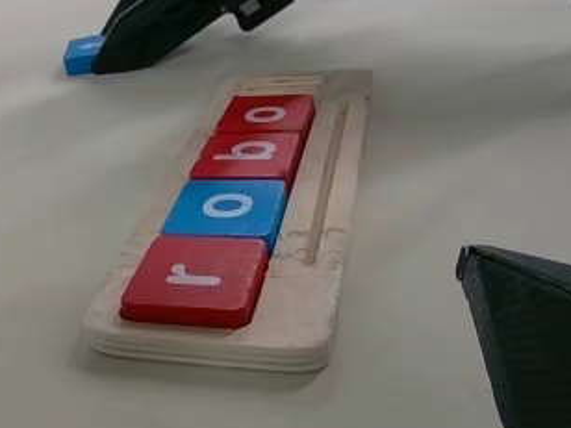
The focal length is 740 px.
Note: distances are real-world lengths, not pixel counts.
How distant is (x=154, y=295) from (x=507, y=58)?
218mm

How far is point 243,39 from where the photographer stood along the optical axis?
0.399 m

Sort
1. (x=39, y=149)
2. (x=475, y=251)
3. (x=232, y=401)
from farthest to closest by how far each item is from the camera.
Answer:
(x=39, y=149), (x=232, y=401), (x=475, y=251)

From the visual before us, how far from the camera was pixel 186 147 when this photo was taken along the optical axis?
28.1 centimetres

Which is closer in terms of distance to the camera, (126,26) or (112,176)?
(112,176)

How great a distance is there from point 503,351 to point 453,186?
15.9cm

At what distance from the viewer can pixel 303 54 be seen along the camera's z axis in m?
0.367

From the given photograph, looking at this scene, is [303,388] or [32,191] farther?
[32,191]

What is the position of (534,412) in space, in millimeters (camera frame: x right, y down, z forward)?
(28, 23, 89)

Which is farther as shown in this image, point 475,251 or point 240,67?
point 240,67

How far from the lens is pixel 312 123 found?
0.939 ft

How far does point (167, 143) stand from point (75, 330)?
0.116 meters

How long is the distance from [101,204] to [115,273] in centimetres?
6.2

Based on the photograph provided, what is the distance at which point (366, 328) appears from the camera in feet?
0.638

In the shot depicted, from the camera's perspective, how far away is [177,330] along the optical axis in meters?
0.183

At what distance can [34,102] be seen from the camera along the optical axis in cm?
35.7

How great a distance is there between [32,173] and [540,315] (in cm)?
24.3

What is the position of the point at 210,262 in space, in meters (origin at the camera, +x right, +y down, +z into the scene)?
(-0.021, 0.013, 0.197)

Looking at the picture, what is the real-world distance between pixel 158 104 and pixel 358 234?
0.464ft

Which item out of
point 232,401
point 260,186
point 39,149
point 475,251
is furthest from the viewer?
point 39,149

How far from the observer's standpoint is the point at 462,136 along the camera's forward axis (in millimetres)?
282

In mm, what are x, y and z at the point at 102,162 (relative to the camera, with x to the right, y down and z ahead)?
(-75, -21, 292)

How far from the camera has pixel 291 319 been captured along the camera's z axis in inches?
7.29
